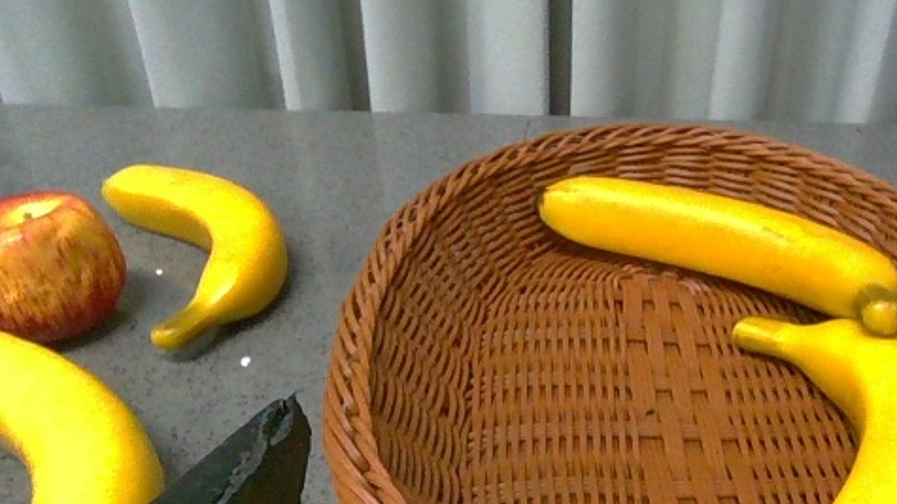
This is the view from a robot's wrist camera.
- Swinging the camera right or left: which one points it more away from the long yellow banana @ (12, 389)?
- right
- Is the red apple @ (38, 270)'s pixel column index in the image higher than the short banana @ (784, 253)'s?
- no
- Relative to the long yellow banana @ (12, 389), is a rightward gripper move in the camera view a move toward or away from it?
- away from
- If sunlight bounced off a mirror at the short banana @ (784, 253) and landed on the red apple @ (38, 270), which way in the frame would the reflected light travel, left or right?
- left
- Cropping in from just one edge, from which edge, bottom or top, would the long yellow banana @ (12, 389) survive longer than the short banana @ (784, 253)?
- top
